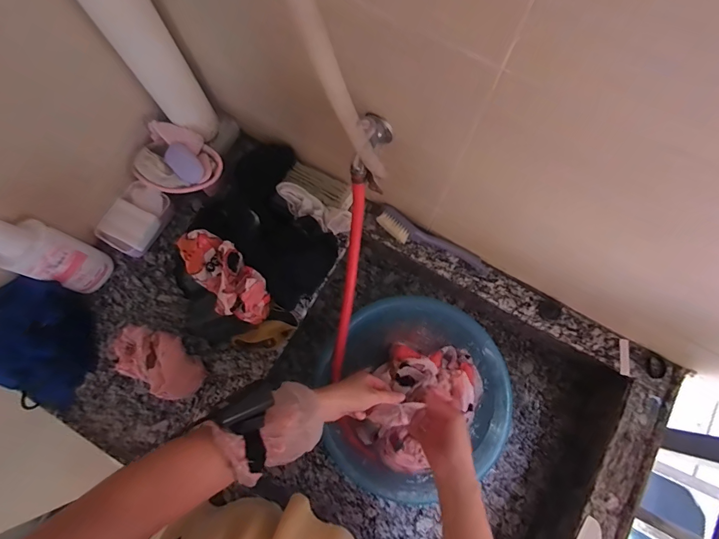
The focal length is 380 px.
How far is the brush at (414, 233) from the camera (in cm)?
70.0
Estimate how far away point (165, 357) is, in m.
0.589
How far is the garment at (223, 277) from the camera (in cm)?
60.0
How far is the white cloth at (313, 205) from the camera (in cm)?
69.7
